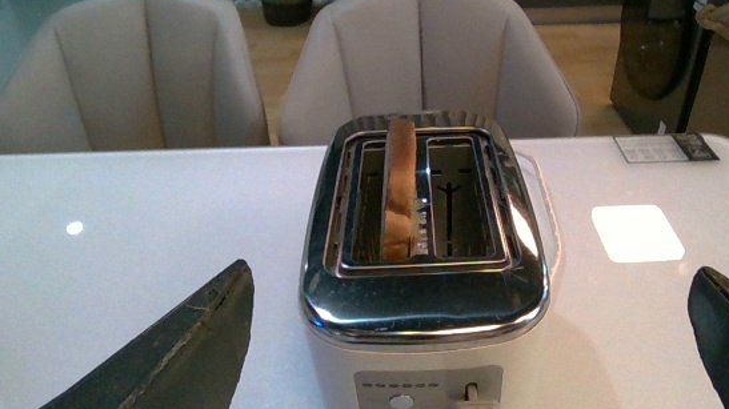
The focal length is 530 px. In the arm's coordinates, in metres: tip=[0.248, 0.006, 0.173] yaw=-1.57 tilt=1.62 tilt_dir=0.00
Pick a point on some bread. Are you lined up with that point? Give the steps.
Bread: pixel (399, 188)
Spot straight below the gripper: below the picture
Gap right in the picture ≈ -0.029 m
Gap up in the picture ≈ 0.218 m
Picture right, in the arm's axes = (cos(yaw), sin(yaw)) = (cos(-1.57), sin(-1.57)) = (0.001, -1.000)
Picture up, in the arm's axes = (-sin(yaw), cos(yaw)) = (1.000, 0.001)
Move = gap right · picture right + gap up · picture up = -0.029 · (0.001, -1.000) + 0.218 · (1.000, 0.001) = (0.218, 0.029) m
New position = tip + move = (0.248, 0.006) + (0.218, 0.029) = (0.466, 0.035) m
Length of the move = √(0.218² + 0.029²) = 0.220 m
Lined up (within 0.02 m)? 0.220 ≥ 0.02, so no
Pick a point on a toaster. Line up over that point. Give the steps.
Toaster: pixel (420, 305)
Spot straight below the gripper: below the picture
Gap right in the picture ≈ -0.016 m
Gap up in the picture ≈ 0.144 m
Picture right, in the arm's axes = (cos(yaw), sin(yaw)) = (cos(-1.57), sin(-1.57)) = (0.001, -1.000)
Picture up, in the arm's axes = (-sin(yaw), cos(yaw)) = (1.000, 0.001)
Move = gap right · picture right + gap up · picture up = -0.016 · (0.001, -1.000) + 0.144 · (1.000, 0.001) = (0.144, 0.016) m
New position = tip + move = (0.248, 0.006) + (0.144, 0.016) = (0.392, 0.022) m
Length of the move = √(0.144² + 0.016²) = 0.145 m
Already lined up (within 0.02 m)? 0.145 ≥ 0.02, so no
